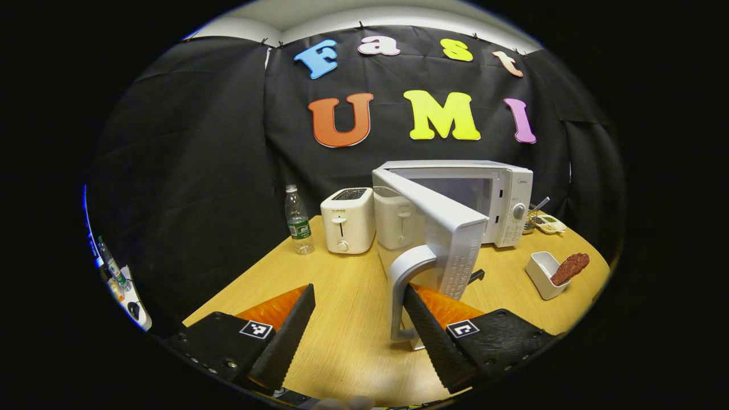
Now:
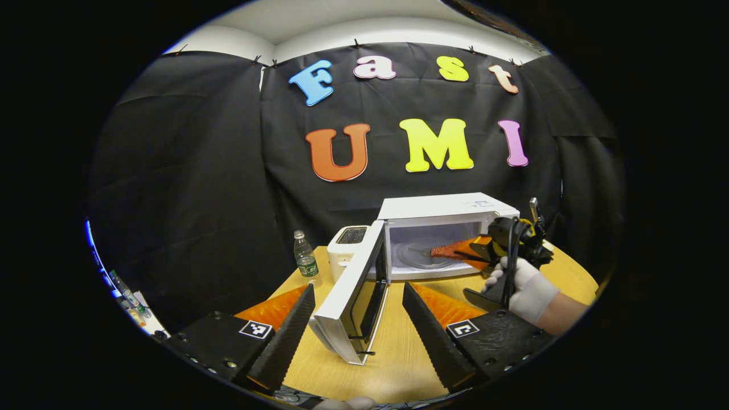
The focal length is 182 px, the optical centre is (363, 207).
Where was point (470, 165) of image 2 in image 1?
[477, 136]
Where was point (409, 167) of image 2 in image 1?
[413, 134]
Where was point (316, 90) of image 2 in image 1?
[320, 65]
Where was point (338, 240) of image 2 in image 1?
[334, 198]
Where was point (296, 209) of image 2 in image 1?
[295, 176]
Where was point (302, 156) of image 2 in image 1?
[303, 123]
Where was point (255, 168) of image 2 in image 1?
[256, 137]
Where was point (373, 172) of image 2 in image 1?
[376, 139]
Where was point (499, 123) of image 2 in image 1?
[505, 100]
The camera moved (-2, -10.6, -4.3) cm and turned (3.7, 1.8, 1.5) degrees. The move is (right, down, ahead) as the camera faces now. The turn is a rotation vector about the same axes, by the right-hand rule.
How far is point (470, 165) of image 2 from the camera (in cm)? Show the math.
Match in image 1: (477, 136)
Lens distortion: too large to triangulate
Depth by eye ≈ 74.7 cm
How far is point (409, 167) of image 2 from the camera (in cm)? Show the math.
Match in image 1: (413, 134)
Lens distortion: too large to triangulate
Depth by eye ≈ 79.1 cm
